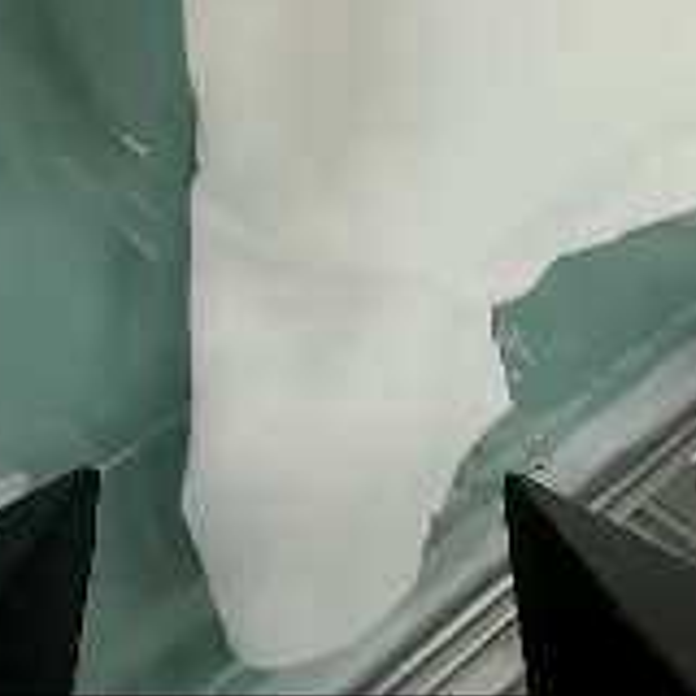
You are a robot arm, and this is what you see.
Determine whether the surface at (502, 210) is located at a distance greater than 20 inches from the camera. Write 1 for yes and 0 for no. 0
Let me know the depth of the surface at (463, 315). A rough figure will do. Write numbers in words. eleven inches
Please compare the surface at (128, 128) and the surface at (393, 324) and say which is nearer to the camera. the surface at (128, 128)
